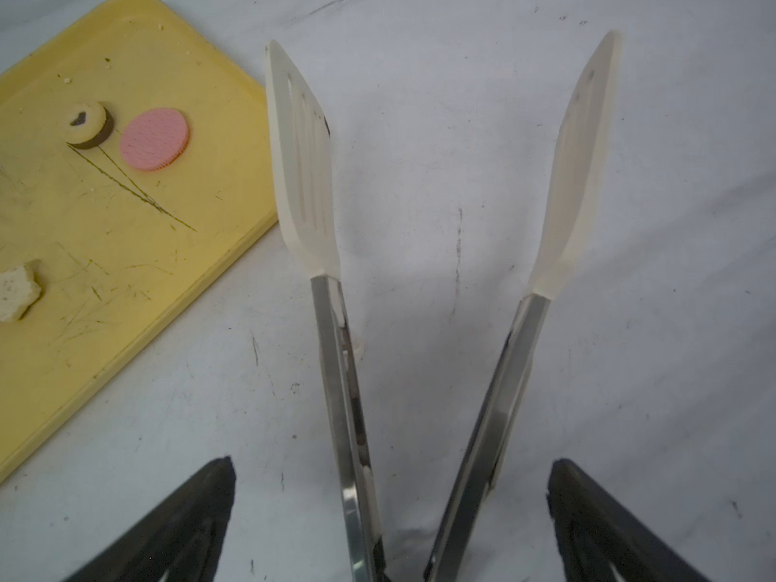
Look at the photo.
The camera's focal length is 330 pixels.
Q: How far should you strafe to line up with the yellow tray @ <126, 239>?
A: Left 15.3 cm
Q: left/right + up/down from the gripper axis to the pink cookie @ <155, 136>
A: Left 14.9 cm and up 7.8 cm
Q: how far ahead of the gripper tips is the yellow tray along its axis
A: 11.5 cm
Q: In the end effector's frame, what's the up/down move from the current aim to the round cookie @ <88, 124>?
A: Up 8.4 cm
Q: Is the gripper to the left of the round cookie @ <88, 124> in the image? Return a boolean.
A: False
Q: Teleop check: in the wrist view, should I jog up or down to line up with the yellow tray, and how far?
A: Up 2.9 cm
